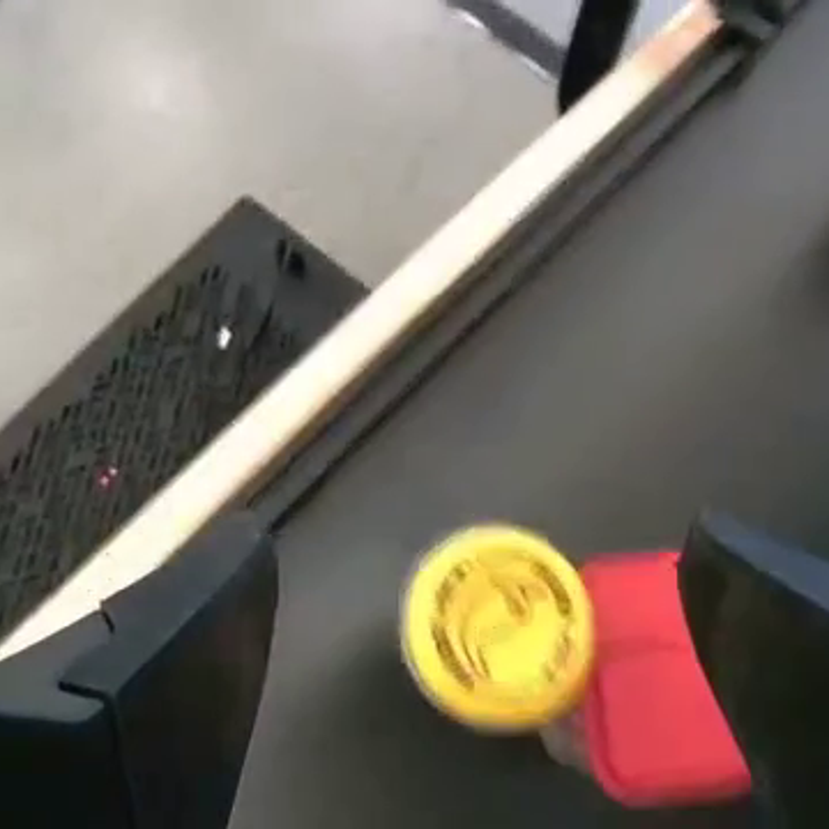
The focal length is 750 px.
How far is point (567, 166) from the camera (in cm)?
33.6
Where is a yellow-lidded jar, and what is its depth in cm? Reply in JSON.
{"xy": [496, 602], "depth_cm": 19.2}
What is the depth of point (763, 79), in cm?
37.8
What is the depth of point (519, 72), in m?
1.389
